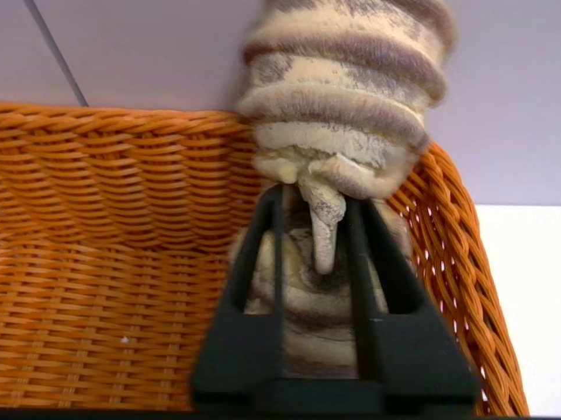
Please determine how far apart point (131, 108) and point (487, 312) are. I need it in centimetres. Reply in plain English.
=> Taking depth into account, point (131, 108) and point (487, 312) are 18.4 cm apart.
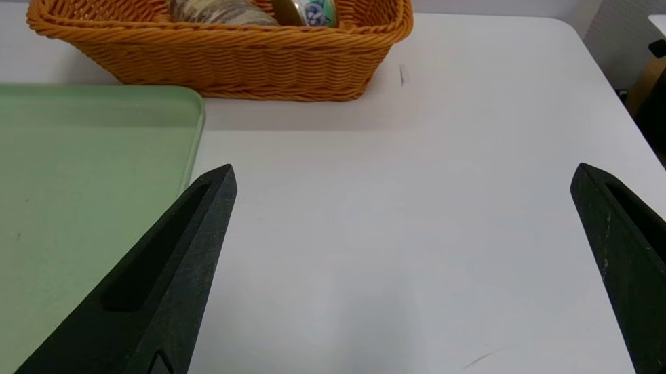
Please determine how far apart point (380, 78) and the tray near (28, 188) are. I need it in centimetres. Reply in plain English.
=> Taking depth into account, point (380, 78) and the tray near (28, 188) are 31.4 cm apart.
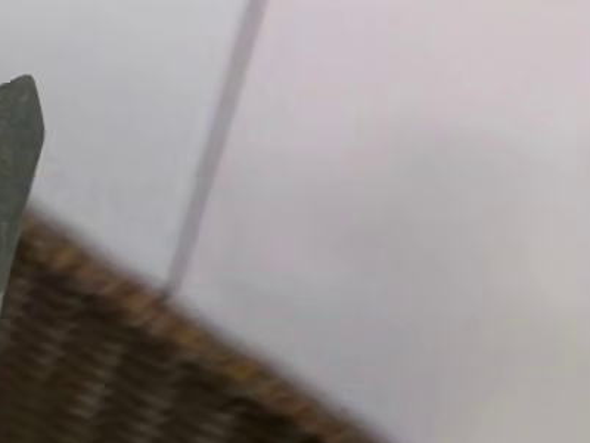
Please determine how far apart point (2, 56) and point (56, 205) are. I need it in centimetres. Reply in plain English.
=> Taking depth into account, point (2, 56) and point (56, 205) are 5.8 cm apart.
